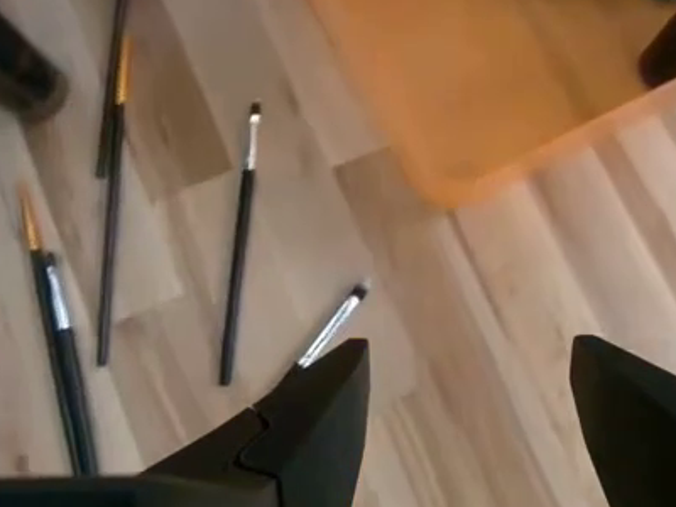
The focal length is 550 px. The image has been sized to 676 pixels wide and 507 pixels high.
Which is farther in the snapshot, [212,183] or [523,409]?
[212,183]

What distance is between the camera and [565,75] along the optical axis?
0.288m

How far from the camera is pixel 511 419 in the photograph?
0.823 ft

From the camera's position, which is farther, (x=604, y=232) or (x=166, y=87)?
(x=166, y=87)

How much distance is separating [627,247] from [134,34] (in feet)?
0.926

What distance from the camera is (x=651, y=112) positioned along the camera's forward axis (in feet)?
0.861

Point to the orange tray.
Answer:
[467, 75]

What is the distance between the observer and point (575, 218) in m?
0.270

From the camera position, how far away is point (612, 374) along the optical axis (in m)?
0.080

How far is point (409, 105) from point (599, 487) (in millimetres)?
214

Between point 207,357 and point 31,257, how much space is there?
0.314 ft

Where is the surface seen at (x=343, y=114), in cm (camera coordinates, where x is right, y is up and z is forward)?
(0.4, 7.3, 29.1)

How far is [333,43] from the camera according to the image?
30.1cm

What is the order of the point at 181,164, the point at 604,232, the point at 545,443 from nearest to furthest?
the point at 545,443
the point at 604,232
the point at 181,164

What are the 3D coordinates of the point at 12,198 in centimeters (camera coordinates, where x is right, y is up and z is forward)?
(-15.5, 2.6, 29.2)

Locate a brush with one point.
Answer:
(328, 325)

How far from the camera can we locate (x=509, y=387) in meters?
0.254

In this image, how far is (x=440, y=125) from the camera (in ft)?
0.941

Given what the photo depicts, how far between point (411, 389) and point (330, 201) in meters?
0.101
